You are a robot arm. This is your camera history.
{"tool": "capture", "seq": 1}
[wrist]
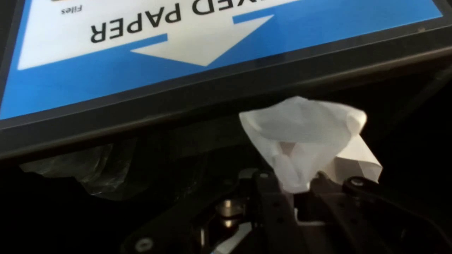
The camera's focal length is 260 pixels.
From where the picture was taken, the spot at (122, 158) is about 32 centimetres away.
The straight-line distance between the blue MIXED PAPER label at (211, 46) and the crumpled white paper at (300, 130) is 8 centimetres.
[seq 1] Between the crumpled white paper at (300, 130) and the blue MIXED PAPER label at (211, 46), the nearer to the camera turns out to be the crumpled white paper.
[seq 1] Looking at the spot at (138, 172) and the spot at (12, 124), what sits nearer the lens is the spot at (12, 124).
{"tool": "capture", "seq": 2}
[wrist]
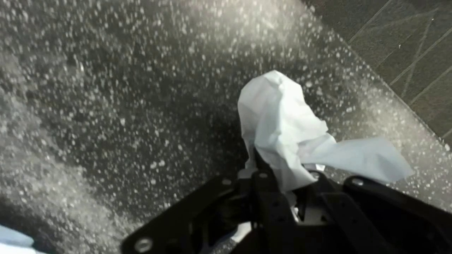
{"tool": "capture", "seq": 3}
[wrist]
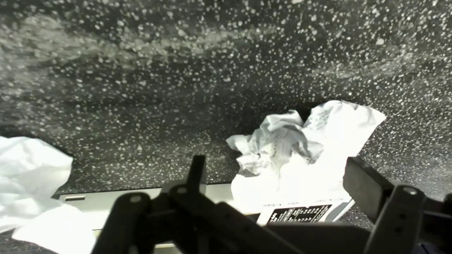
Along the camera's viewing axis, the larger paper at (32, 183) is 17 centimetres out.
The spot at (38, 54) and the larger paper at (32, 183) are 9 centimetres apart.
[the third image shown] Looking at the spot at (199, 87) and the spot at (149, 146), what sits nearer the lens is the spot at (199, 87).
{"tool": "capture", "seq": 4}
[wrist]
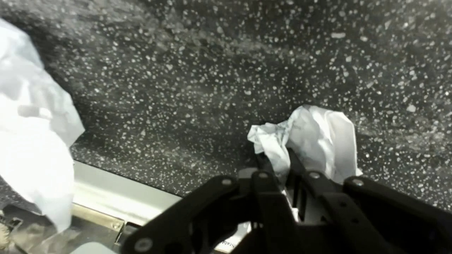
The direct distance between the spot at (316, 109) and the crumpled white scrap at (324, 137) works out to 2 centimetres.
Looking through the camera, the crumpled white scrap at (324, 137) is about 15 centimetres away.
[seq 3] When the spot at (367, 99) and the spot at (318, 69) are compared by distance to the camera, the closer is the spot at (318, 69).
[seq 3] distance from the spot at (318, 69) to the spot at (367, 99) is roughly 6 centimetres
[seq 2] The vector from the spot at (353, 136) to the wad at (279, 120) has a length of 7 centimetres.
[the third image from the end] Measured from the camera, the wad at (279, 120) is 13 centimetres away.
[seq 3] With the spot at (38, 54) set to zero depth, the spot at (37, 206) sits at 3 centimetres.
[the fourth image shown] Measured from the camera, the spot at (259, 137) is 16 centimetres away.
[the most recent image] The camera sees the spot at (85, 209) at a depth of 22 centimetres.
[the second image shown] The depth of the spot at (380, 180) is 13 centimetres.
